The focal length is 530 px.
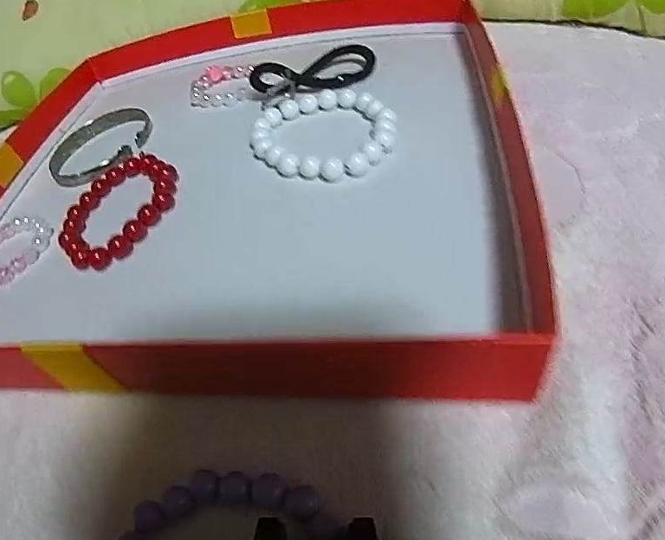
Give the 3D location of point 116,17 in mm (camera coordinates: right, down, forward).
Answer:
(-151, -195, 339)

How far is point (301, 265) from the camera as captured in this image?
0.184m

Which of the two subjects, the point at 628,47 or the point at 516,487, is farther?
the point at 628,47

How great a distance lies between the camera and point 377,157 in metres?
0.216

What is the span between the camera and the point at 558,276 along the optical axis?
17.1 centimetres

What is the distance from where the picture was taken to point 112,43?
34.5 centimetres

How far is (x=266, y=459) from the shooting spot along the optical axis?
0.138 m

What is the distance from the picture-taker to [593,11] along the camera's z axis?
316mm

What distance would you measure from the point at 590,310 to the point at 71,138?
28.6 cm

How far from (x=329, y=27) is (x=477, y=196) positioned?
192 millimetres

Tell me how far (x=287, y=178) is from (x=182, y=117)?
0.100m

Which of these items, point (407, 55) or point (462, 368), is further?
point (407, 55)

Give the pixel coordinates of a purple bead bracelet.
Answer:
(205, 528)

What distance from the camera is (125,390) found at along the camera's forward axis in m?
0.157

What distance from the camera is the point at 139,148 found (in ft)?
0.874

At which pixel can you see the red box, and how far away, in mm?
(212, 369), 140 mm

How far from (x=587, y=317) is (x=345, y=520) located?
0.100m

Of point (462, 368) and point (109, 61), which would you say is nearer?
point (462, 368)

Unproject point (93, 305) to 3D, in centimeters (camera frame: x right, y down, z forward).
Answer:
(-9.1, 1.0, 19.0)
